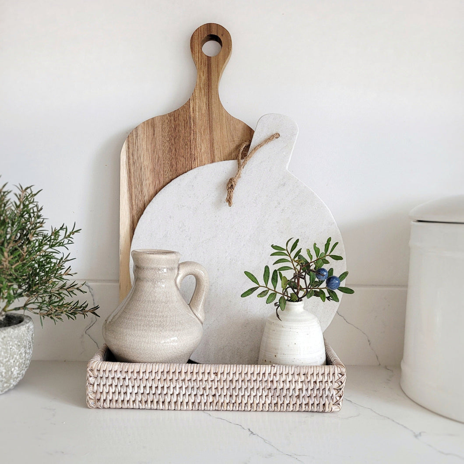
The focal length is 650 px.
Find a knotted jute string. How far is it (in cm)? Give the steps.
Location: (243, 163)
Opposite edges: (225, 200), (276, 132)
Size in pixels = √((276 - 225)² + (200 - 132)²) = 85 px
Real size ≈ 13.1 cm
Distance = focal length · real size / size in pixels = 650 · 13.1 / 85 = 100.2 cm
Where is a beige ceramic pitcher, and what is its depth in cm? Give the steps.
Location: (157, 311)
Opposite edges: (138, 362), (179, 253)
Size in pixels = √((179 - 138)² + (362 - 253)²) = 116 px
Real size ≈ 15.9 cm
Distance = focal length · real size / size in pixels = 650 · 15.9 / 116 = 89.1 cm
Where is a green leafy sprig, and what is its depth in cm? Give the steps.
Location: (300, 275)
Opposite edges: (241, 294), (342, 258)
Size in pixels = √((342 - 241)² + (294 - 258)²) = 107 px
Real size ≈ 15.3 cm
Distance = focal length · real size / size in pixels = 650 · 15.3 / 107 = 92.9 cm
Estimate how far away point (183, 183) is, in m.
1.017
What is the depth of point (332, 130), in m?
1.051
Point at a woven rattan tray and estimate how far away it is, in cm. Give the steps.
Location: (216, 386)
Opposite edges: (88, 384), (344, 386)
Size in pixels = √((344 - 88)² + (386 - 384)²) = 256 px
Real size ≈ 34.2 cm
Distance = focal length · real size / size in pixels = 650 · 34.2 / 256 = 86.8 cm
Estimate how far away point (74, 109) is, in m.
1.037
